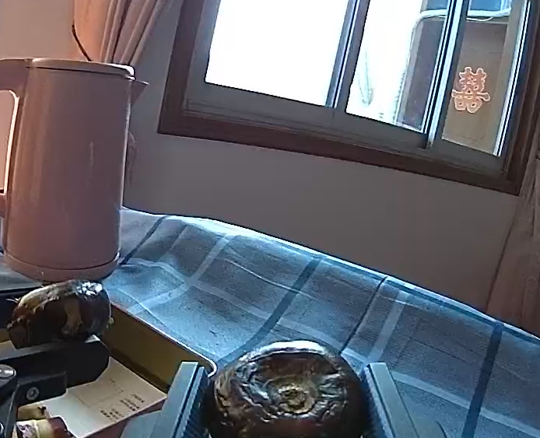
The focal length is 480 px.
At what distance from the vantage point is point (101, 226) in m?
0.494

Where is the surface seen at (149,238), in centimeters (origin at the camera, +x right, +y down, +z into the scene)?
(-14.8, 2.3, 57.3)

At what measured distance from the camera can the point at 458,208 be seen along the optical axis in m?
2.013

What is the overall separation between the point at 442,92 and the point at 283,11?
783mm

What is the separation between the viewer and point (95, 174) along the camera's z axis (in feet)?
1.561

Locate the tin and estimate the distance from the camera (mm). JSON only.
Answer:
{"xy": [149, 351], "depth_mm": 332}

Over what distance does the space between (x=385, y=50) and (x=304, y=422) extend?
178.6cm

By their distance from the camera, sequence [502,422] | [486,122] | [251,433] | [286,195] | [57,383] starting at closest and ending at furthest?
1. [251,433]
2. [57,383]
3. [502,422]
4. [286,195]
5. [486,122]

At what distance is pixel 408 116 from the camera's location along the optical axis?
1.862 meters

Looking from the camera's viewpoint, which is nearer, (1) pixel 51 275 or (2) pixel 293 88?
(1) pixel 51 275

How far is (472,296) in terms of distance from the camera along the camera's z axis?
2.274 m

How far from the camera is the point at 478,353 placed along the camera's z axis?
40.7cm

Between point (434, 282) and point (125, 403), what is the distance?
1.969 metres

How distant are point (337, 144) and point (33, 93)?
4.038 feet

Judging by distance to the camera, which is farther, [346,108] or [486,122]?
[486,122]

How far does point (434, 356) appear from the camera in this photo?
1.350ft

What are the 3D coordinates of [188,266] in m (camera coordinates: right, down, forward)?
(-0.090, 0.052, 0.521)

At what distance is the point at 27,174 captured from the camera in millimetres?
453
